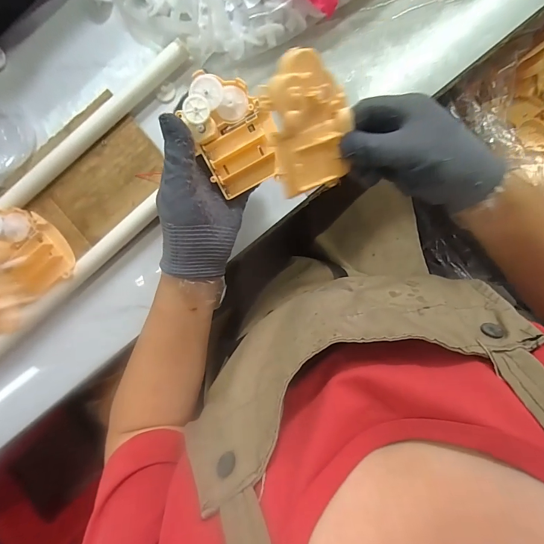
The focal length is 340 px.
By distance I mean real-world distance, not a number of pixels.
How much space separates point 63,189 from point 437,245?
0.570 meters

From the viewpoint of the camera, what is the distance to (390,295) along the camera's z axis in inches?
10.17

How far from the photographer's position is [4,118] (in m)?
0.375

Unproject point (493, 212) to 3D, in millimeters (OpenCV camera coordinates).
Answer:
(172, -46, 262)

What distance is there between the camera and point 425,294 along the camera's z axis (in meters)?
0.251

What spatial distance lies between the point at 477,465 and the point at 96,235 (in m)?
0.384

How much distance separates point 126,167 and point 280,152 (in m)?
0.206

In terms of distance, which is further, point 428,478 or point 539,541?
point 428,478

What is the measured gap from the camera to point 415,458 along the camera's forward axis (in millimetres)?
185

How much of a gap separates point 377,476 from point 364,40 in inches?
16.09

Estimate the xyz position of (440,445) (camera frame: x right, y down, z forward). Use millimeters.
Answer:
(92, 95, 185)

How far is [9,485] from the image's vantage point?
703 millimetres

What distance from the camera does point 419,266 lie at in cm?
49.8

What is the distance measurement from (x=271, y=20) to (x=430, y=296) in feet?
1.042

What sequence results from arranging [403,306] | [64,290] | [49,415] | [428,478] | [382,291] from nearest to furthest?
[428,478] < [403,306] < [382,291] < [64,290] < [49,415]

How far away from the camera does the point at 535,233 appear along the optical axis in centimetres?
27.5

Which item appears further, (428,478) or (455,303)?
(455,303)

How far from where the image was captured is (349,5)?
360 mm

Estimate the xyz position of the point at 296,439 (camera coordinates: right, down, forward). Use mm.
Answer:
(14, 96, 193)

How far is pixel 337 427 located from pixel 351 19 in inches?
15.98

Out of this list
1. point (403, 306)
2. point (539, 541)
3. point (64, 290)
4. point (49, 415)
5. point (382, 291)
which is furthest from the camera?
point (49, 415)

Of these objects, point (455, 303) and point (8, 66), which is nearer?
point (455, 303)

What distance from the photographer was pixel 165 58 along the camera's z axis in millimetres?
350
